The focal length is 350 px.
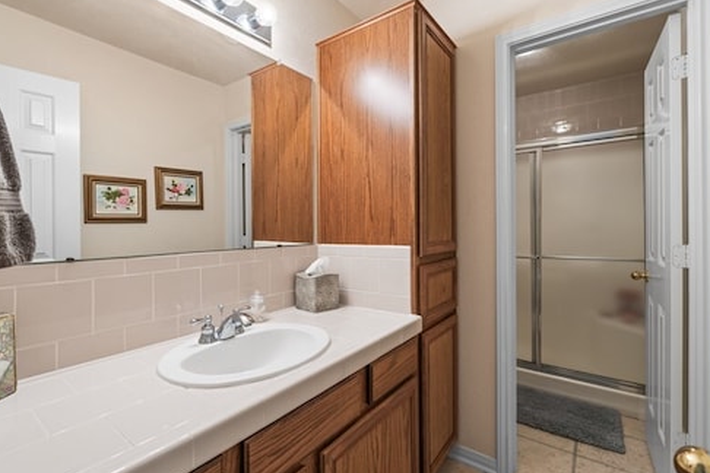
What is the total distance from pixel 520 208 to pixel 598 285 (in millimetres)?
769

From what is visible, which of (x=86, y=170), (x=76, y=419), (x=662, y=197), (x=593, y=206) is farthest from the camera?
(x=593, y=206)

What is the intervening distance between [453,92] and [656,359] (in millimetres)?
1537

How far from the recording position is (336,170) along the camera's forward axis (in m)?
1.57

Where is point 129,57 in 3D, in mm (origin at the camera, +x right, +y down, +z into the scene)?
(-669, -532, 1028)

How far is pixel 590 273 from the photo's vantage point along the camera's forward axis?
8.35ft

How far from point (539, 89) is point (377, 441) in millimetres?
2732

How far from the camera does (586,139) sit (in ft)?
8.18

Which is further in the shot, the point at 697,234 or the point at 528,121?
the point at 528,121

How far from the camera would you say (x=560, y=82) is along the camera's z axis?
2.53 metres

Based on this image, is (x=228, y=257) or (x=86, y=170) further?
(x=228, y=257)

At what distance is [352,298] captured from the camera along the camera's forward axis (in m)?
1.55

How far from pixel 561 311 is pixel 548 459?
122cm

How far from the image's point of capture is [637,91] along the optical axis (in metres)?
2.37

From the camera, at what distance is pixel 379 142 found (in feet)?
4.69

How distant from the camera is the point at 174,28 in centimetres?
113

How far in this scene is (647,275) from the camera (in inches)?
69.5

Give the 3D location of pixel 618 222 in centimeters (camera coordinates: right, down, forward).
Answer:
(185, -10, 244)

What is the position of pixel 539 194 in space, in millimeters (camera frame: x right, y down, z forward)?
(1447, -329, 2722)

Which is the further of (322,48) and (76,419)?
(322,48)

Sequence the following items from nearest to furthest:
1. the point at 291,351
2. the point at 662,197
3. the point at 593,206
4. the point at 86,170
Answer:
the point at 86,170
the point at 291,351
the point at 662,197
the point at 593,206

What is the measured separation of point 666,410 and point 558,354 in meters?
1.24

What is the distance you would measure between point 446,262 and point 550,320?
1612mm
